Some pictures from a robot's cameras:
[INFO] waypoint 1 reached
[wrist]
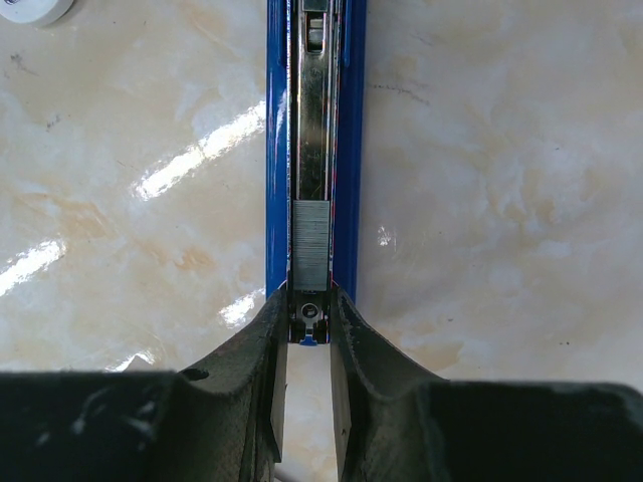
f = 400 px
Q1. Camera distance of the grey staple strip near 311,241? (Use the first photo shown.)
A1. Along the camera's viewing axis, the grey staple strip near 311,241 is 13.5 cm out.

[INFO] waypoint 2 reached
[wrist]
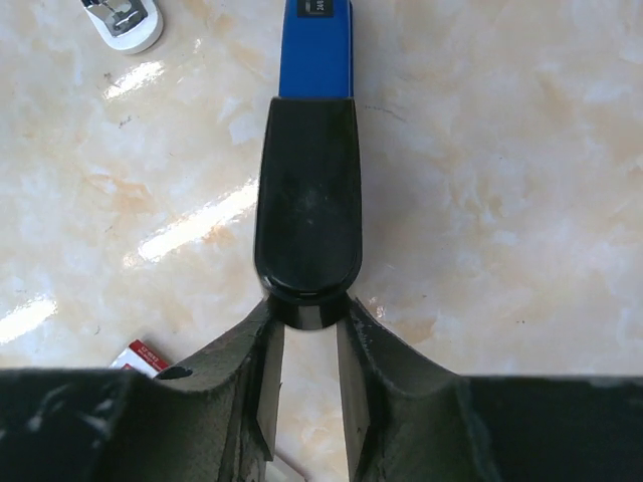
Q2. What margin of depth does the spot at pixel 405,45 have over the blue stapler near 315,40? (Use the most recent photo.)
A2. The extra depth of the spot at pixel 405,45 over the blue stapler near 315,40 is 4.7 cm.

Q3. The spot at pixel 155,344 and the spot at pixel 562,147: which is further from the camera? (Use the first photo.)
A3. Of the spot at pixel 155,344 and the spot at pixel 562,147, the one with the larger depth is the spot at pixel 155,344.

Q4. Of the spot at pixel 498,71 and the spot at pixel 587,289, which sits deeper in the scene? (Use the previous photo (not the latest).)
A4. From the camera's viewpoint, the farther of the spot at pixel 498,71 and the spot at pixel 587,289 is the spot at pixel 587,289.

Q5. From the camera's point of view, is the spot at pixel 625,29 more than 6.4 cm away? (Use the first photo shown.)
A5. Yes.

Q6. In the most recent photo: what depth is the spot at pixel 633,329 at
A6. From the lens, the spot at pixel 633,329 is about 20.2 cm away.

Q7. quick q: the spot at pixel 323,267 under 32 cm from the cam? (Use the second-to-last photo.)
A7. Yes.

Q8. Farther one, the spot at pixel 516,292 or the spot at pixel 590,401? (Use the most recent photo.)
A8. Of the two, the spot at pixel 516,292 and the spot at pixel 590,401, the farther is the spot at pixel 516,292.

